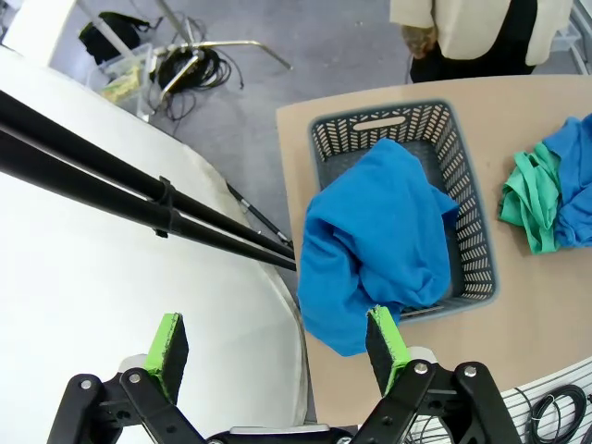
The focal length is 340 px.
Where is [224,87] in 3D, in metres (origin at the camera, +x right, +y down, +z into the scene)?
(-0.360, -0.776, 1.721)

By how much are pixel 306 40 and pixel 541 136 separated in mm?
1487

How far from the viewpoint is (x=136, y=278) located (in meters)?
0.60

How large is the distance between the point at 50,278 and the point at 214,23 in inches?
78.97

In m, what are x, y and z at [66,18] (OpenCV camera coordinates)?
(-0.900, -0.847, 0.940)

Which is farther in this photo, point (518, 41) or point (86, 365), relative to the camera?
point (518, 41)

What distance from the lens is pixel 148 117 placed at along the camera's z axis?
5.644 feet

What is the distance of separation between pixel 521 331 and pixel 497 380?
0.308 ft

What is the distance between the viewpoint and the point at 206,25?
184.8cm

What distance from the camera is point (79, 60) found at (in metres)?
1.99

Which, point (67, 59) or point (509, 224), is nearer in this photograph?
point (509, 224)

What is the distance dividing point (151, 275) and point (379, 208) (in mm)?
491

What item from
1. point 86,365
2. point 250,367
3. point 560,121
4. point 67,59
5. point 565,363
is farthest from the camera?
point 67,59

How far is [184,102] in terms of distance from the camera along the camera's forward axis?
5.780ft

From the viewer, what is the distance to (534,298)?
467mm

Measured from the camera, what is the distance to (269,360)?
1008 millimetres

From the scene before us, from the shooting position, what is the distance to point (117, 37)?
168.2 cm

